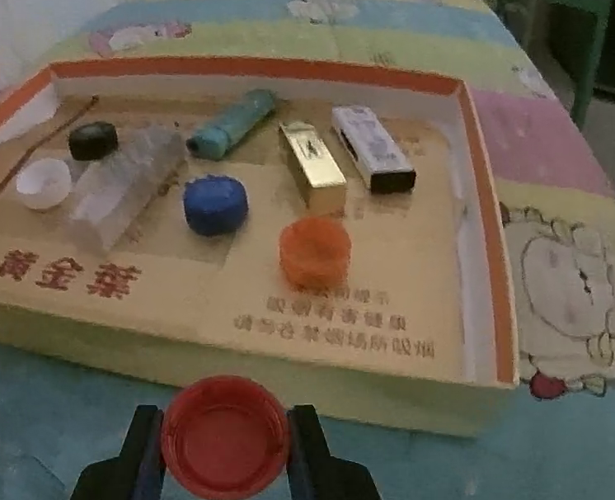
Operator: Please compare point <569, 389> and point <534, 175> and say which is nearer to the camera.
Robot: point <569, 389>
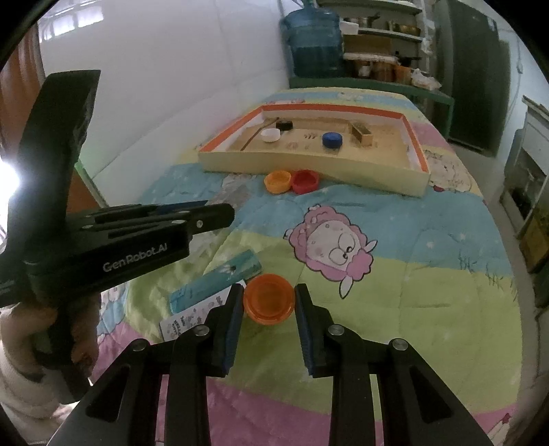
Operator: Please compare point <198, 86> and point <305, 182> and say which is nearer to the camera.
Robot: point <305, 182>
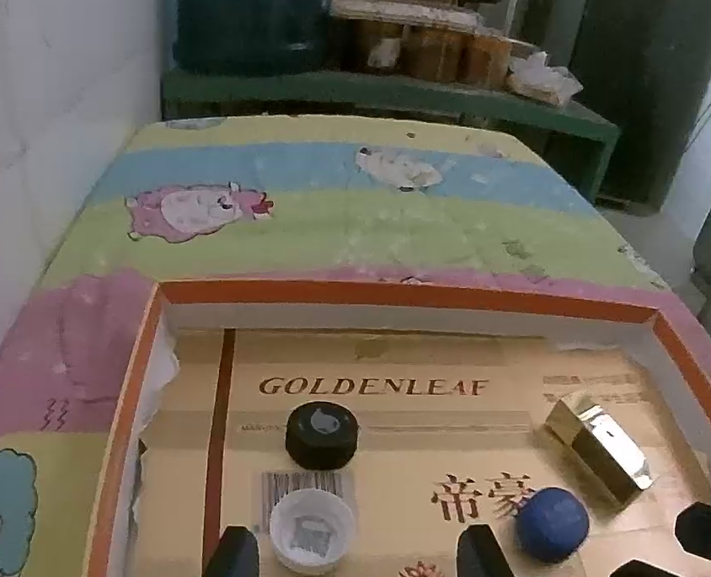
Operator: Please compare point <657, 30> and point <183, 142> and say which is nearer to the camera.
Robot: point <183, 142>
